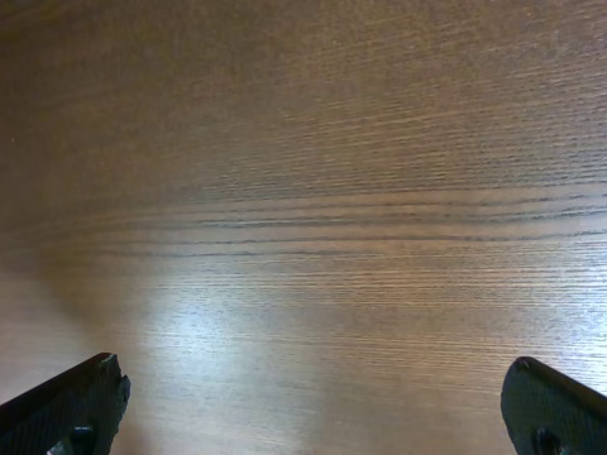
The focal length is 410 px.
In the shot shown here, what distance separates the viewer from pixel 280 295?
27.6 cm

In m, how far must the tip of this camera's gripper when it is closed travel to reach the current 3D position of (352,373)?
0.200

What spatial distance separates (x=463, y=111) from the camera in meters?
0.196

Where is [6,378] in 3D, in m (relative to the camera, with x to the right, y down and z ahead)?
(-0.316, 0.161, 0.442)

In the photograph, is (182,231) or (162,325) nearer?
(182,231)

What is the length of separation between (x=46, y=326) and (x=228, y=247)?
0.749 ft

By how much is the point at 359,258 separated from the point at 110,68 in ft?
0.627

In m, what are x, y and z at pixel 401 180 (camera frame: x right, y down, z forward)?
(0.053, -0.025, 0.219)

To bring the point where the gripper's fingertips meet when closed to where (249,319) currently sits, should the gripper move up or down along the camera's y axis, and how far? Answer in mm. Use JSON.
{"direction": "down", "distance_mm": 31}

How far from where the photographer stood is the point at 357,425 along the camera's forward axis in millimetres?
299

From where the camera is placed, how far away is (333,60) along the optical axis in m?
0.207

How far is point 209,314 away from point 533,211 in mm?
223

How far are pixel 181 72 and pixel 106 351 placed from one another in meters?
0.258

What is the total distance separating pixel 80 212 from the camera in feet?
1.013

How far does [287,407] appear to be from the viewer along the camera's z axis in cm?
31.5

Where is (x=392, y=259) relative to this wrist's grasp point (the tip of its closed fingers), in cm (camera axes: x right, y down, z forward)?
(5.0, -1.6, 14.4)

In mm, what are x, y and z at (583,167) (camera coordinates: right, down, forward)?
(132, -28, 188)

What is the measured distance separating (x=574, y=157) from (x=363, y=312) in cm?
14.4

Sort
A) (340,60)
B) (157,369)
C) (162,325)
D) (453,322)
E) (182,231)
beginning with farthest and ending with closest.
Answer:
(157,369) > (162,325) > (182,231) > (453,322) > (340,60)

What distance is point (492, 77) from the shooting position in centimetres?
18.7

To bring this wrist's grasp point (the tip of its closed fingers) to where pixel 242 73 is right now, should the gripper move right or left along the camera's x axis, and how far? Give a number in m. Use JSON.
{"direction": "left", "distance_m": 0.036}

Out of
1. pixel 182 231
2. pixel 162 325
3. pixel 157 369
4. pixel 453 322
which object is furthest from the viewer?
pixel 157 369

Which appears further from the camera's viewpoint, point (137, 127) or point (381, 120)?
point (137, 127)

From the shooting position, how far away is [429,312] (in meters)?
0.244

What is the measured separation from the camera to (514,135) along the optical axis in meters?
0.193

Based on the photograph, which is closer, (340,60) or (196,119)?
(340,60)

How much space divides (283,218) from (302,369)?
117mm
